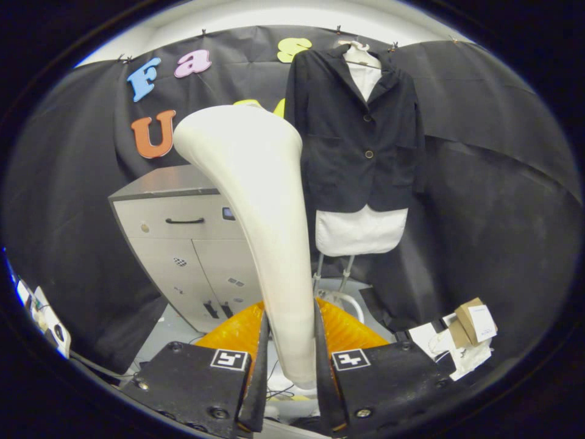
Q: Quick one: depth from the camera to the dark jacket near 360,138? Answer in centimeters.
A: 48.6 centimeters
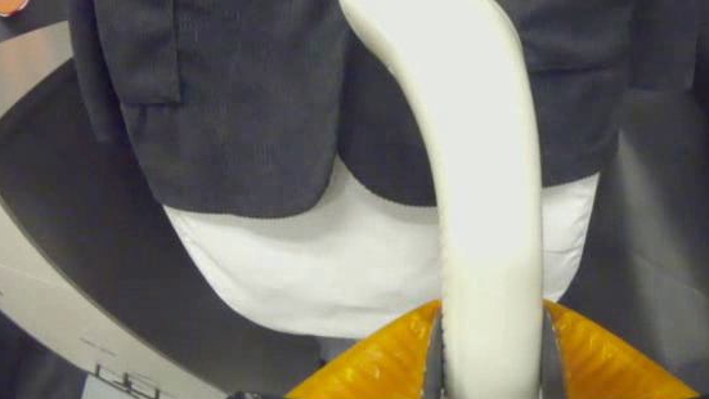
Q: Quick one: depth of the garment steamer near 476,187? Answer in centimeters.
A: 11.3 centimeters
